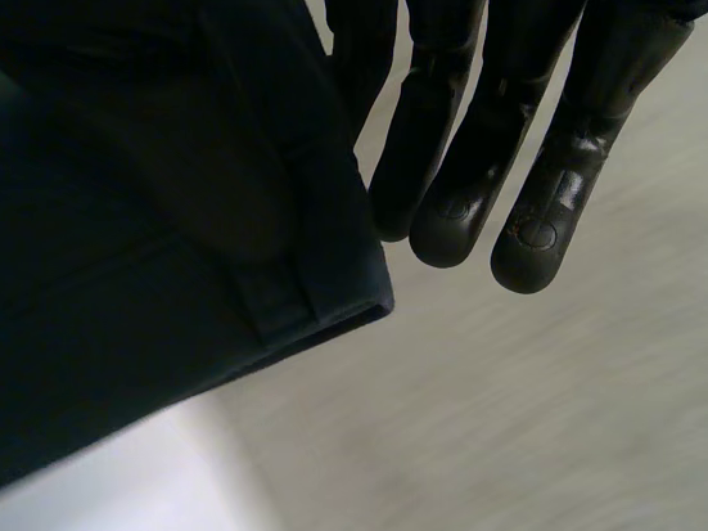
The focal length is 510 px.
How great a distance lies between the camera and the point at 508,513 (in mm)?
539

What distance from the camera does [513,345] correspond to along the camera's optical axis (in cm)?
53.9

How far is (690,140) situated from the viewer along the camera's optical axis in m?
0.50

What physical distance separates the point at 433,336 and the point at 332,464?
0.20 meters

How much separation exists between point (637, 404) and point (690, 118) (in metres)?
0.29

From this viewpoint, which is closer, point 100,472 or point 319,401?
point 100,472

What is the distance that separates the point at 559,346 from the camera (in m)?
0.53

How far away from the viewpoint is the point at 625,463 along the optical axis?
50.9 centimetres

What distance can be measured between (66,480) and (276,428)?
276mm

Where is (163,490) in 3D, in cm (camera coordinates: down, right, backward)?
(18.8, -15.9, -42.0)

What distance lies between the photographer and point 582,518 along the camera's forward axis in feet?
1.70

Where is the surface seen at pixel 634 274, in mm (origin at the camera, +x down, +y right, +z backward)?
(9, 288, -509)

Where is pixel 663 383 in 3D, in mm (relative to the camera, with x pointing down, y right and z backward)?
(121, 317, -501)

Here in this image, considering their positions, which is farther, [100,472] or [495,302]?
[495,302]

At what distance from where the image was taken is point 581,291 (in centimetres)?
52.2

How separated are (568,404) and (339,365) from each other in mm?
254

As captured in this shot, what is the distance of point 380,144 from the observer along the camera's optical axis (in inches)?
22.75

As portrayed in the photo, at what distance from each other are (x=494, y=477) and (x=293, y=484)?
0.23 meters

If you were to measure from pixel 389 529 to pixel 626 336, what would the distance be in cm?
33.9

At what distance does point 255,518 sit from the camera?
0.50m
